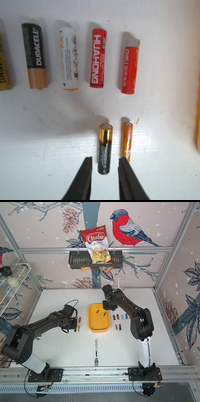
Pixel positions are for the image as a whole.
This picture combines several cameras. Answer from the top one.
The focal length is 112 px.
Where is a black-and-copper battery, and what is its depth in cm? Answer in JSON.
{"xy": [105, 148], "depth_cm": 11.3}
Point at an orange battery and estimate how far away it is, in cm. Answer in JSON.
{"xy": [127, 140], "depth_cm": 11.9}
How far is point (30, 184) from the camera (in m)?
0.120
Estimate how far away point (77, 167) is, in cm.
12.5
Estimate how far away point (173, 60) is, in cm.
12.0
